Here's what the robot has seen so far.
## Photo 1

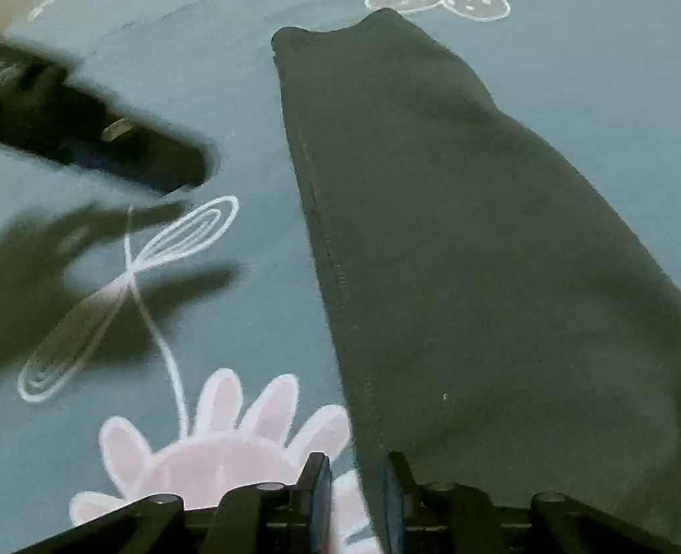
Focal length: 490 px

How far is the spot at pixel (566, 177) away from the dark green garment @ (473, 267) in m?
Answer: 0.081 meters.
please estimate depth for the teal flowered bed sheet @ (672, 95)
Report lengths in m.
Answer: 0.281 meters.
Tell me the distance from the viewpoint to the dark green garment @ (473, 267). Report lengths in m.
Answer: 0.196 meters.
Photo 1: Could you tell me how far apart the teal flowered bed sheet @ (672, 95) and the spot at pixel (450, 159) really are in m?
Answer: 0.201 meters.
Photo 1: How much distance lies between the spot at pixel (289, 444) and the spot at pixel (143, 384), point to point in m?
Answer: 0.082 meters.
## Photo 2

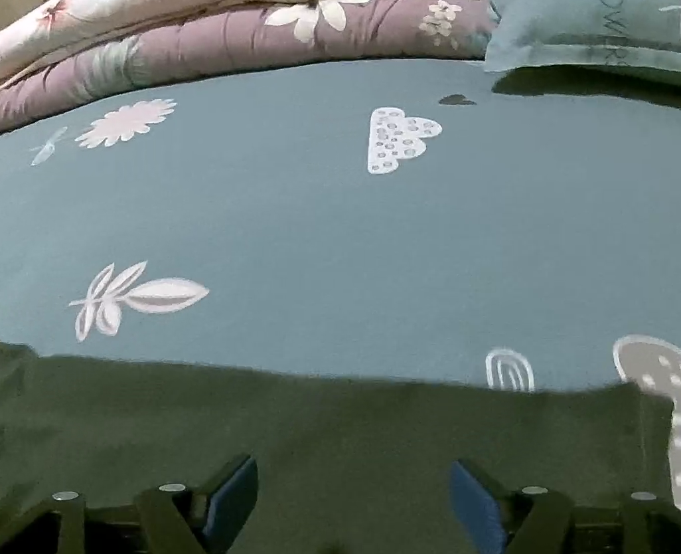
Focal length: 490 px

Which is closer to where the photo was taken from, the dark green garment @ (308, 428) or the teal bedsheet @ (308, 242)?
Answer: The dark green garment.
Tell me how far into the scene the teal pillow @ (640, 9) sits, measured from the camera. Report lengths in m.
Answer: 0.433 meters.
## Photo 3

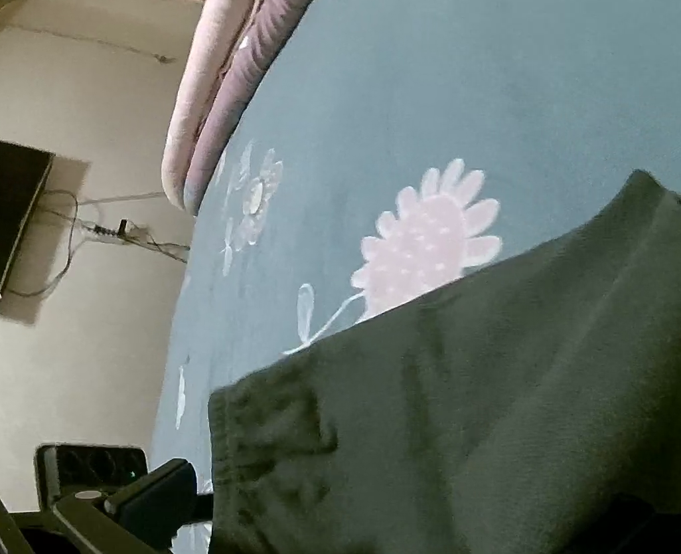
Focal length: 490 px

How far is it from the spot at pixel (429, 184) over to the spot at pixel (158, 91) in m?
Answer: 2.443 meters.
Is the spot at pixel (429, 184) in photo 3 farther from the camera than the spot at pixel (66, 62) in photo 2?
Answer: No.
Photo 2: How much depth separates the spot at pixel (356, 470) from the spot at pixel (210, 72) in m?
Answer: 0.479 meters.
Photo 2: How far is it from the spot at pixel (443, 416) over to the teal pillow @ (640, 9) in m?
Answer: 0.524 meters.
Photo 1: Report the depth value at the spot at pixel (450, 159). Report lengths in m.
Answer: 0.239 meters.
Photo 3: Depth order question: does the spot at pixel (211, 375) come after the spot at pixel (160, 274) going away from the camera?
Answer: No.
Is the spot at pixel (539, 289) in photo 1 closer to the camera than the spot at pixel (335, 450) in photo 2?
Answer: Yes.
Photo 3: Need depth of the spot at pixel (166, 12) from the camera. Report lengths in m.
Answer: 2.382 meters.
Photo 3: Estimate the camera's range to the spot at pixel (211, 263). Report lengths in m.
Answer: 0.955 meters.
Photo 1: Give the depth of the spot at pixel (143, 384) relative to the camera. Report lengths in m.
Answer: 0.217 meters.
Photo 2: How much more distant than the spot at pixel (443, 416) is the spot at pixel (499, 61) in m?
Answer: 0.270 meters.
